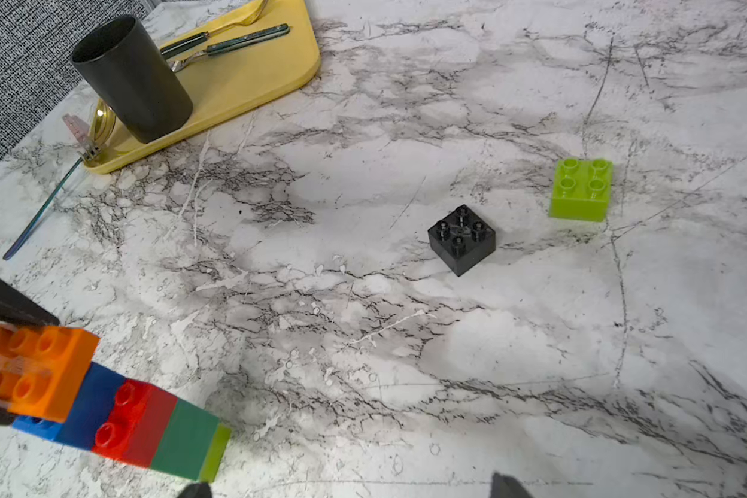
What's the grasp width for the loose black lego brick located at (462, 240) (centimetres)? 3.6cm
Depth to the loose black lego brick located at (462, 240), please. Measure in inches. 10.2in
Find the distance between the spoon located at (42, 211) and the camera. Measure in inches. 18.5in
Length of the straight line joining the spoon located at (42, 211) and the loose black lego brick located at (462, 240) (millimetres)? 484mm
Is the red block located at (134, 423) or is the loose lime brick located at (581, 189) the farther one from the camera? The loose lime brick
